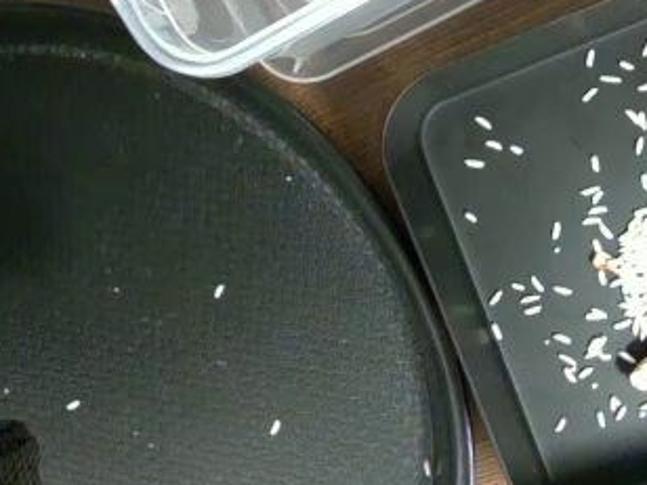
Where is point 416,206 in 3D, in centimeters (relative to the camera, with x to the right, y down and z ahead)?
(3.6, -1.4, 25.6)

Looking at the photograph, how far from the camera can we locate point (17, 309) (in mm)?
305

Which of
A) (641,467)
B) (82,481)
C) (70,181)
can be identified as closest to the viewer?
(641,467)

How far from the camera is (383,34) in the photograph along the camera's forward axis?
24.7cm

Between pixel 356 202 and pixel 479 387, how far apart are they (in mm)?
85

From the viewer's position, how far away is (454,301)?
0.258 metres

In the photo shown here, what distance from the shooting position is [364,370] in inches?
10.76

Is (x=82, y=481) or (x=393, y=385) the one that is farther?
(x=82, y=481)

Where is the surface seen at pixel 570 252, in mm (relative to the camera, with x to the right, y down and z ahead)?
(92, 4, 249)

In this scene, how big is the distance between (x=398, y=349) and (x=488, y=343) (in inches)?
1.38

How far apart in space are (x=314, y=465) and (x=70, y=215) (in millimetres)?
145

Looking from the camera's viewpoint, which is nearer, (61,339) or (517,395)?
(517,395)

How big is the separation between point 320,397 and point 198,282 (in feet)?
0.224

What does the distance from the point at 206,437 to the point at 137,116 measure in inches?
5.40

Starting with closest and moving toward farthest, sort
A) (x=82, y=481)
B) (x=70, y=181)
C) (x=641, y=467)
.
1. (x=641, y=467)
2. (x=70, y=181)
3. (x=82, y=481)

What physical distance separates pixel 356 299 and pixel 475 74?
0.097 m

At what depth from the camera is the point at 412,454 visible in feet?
0.902

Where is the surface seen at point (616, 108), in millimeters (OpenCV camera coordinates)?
(104, -48, 235)

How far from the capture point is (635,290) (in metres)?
0.246

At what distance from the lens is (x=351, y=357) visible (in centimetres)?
27.4

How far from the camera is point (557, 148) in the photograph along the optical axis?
0.795 feet

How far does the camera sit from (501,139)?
0.246 m
